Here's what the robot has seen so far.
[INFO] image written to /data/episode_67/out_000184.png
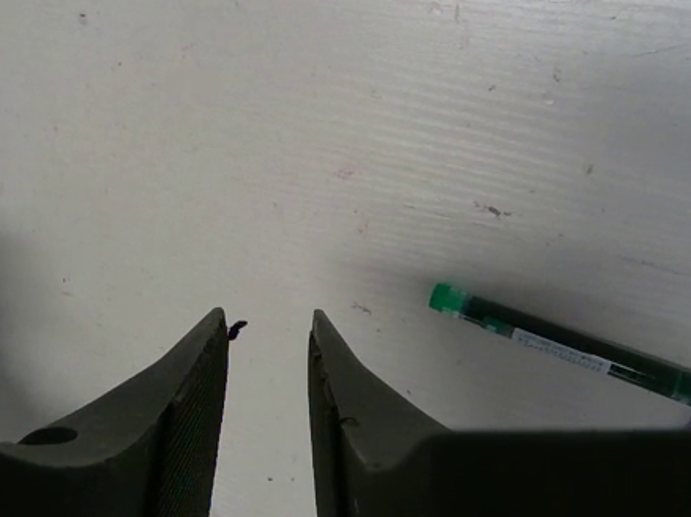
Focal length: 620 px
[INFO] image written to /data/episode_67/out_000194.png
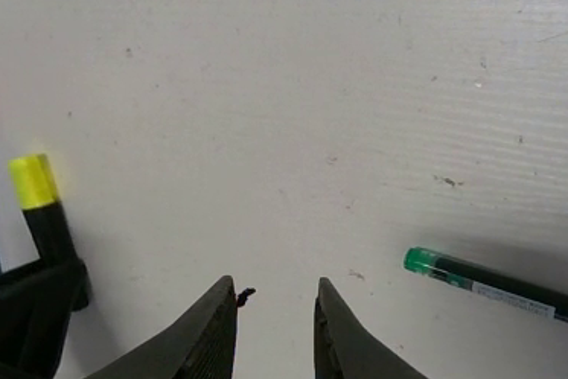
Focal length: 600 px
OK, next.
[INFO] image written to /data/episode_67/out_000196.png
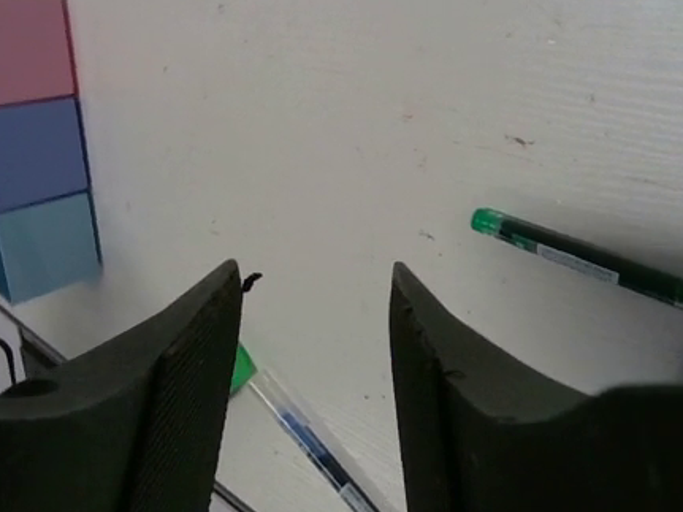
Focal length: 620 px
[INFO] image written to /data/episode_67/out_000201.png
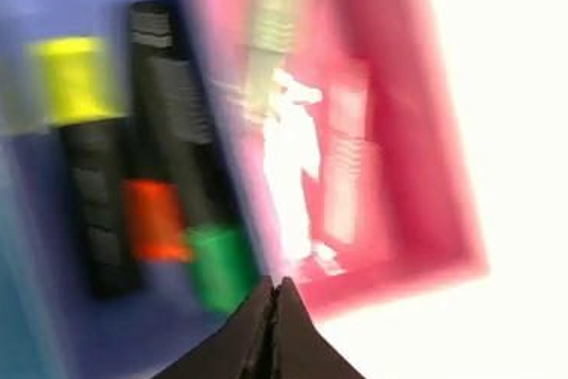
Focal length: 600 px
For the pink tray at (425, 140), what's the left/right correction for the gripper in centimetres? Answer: 5.4 right
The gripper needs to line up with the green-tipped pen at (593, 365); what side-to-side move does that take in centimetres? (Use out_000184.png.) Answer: 10.0 right
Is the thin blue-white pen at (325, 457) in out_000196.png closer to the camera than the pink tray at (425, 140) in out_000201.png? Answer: no
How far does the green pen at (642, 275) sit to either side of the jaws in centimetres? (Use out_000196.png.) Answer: 10.6 right
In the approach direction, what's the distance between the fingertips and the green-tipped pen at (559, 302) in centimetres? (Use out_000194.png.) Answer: 2.9
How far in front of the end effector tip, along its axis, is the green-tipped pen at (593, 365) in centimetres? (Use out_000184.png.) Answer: 1.4
